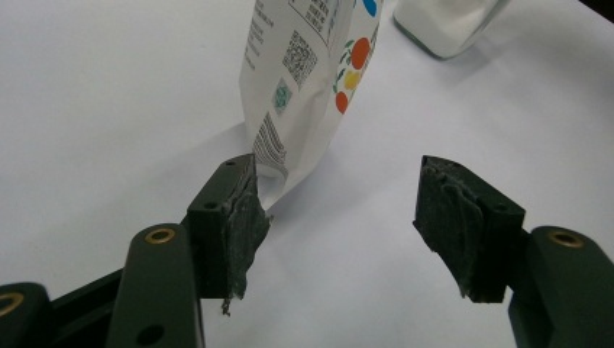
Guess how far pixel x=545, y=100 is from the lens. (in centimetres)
Around 29.5 centimetres.

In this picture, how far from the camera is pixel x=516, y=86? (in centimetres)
I'd say 29.4 centimetres.

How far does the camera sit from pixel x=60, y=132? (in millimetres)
Pixel x=60, y=132 sits about 157 millimetres away.

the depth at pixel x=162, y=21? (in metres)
Close to 0.214 metres.

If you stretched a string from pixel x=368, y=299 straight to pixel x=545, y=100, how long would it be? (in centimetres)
They're about 27.3 centimetres apart.

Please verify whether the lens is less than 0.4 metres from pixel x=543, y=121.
Yep.

